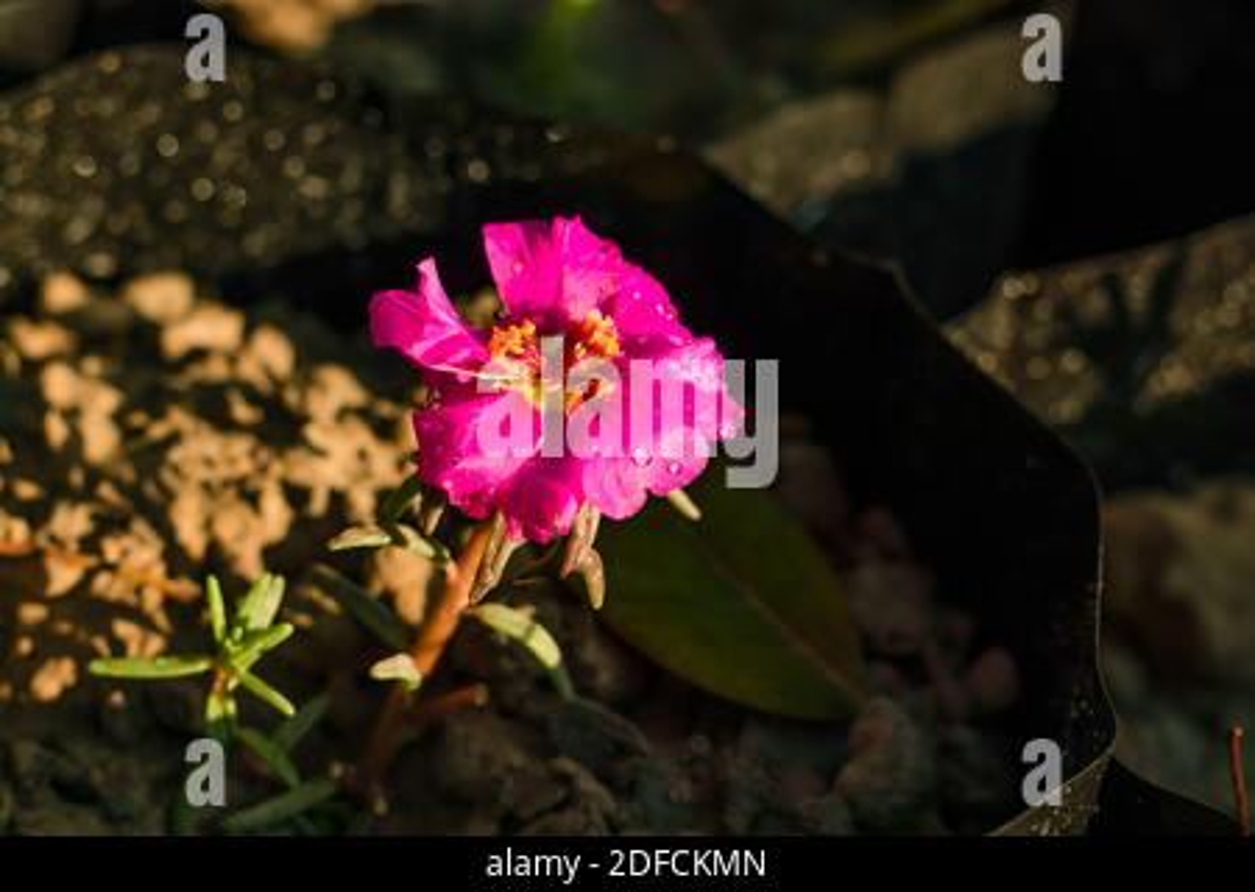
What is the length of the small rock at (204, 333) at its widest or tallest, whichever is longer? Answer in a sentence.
Judging from the image, the small rock at (204, 333) is about 0.4 in long.
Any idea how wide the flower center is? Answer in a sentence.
The flower center is roughly 0.5 in across.
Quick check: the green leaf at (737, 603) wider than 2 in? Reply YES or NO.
NO
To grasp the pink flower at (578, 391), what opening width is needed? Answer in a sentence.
The breadth of the pink flower at (578, 391) is about 1.5 in.
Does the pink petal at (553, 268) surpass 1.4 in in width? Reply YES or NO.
NO
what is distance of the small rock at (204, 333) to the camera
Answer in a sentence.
Judging by eye, the small rock at (204, 333) is 17.4 in from the camera.
